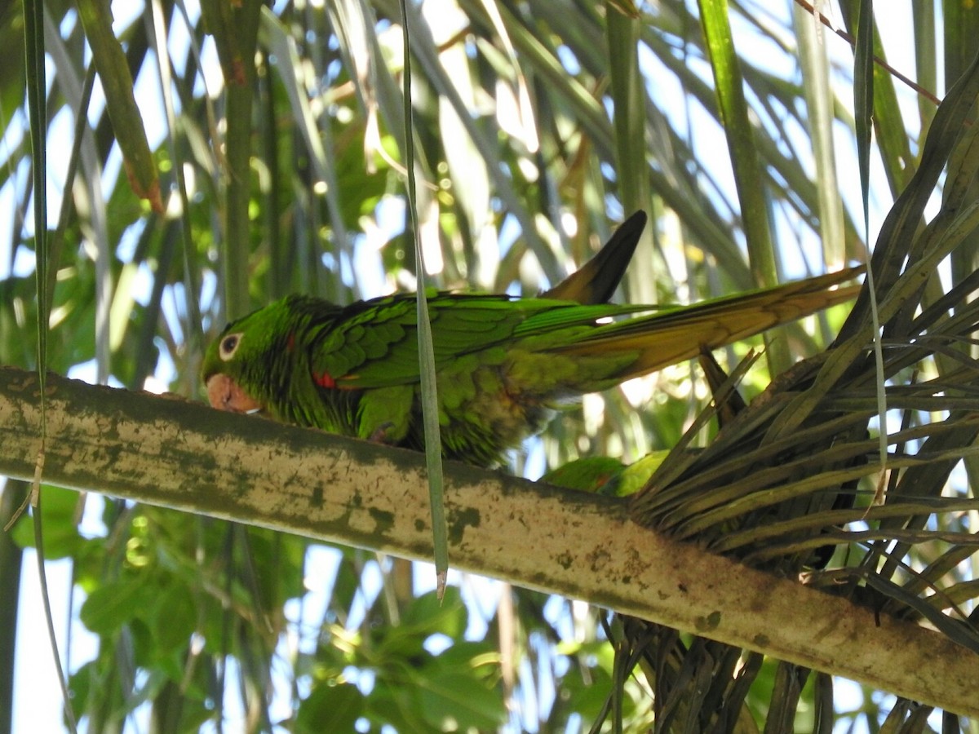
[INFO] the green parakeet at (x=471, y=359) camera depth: 75.0 centimeters
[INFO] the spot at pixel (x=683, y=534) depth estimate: 55.7 centimeters
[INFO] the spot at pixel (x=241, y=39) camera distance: 61.2 centimeters
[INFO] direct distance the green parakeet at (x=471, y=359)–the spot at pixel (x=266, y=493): 22.3 centimeters
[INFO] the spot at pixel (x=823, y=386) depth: 54.7 centimeters
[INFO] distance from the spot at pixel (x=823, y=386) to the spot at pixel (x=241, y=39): 25.1 centimeters
